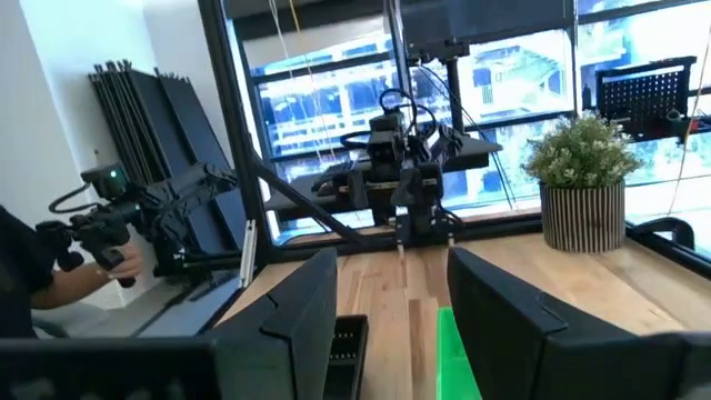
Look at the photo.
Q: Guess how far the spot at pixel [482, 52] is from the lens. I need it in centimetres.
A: roughly 318.8 centimetres
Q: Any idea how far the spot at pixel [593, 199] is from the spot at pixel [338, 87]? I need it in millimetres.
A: roughly 3132 millimetres
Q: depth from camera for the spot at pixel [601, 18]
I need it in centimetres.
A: roughly 292.6 centimetres
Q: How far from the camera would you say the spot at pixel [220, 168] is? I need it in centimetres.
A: roughly 102.1 centimetres
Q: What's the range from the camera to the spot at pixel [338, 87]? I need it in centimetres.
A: roughly 347.0 centimetres
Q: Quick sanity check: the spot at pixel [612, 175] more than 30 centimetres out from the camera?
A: yes
